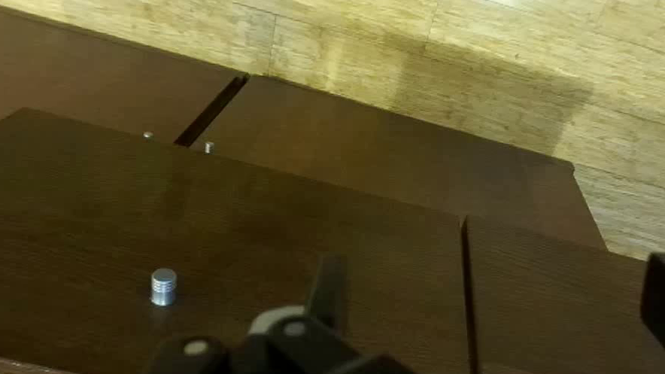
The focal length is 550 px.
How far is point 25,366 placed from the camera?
0.26 m

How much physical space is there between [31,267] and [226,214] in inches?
4.63

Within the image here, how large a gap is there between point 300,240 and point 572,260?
8.47 inches

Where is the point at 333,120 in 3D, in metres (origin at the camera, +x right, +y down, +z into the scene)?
(0.004, -0.131, 1.108)

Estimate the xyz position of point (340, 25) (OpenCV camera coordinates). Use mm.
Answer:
(18, -328, 1143)

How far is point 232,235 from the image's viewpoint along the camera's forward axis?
0.37 metres

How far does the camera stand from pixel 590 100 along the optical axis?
1.14m

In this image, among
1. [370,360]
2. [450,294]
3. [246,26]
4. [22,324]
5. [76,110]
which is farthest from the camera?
[246,26]

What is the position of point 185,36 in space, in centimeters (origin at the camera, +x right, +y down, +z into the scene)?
(-30.2, -31.2, 120.6)

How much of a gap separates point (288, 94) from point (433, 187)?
38.4 cm

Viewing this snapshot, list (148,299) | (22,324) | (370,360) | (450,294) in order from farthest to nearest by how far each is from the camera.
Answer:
(450,294) → (148,299) → (22,324) → (370,360)

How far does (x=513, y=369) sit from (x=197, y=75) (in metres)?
0.97

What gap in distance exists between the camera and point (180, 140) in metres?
0.92

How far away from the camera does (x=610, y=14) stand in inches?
41.24

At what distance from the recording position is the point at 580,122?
116.3cm

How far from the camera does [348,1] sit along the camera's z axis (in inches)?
43.96

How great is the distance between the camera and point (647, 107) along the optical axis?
1.12m

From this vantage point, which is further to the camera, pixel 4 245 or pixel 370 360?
pixel 4 245

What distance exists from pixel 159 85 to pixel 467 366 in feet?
2.99

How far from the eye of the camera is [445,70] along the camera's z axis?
3.783ft

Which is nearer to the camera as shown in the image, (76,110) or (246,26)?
(76,110)

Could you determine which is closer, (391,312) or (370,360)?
(370,360)

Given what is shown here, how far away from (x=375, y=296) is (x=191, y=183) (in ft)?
0.52
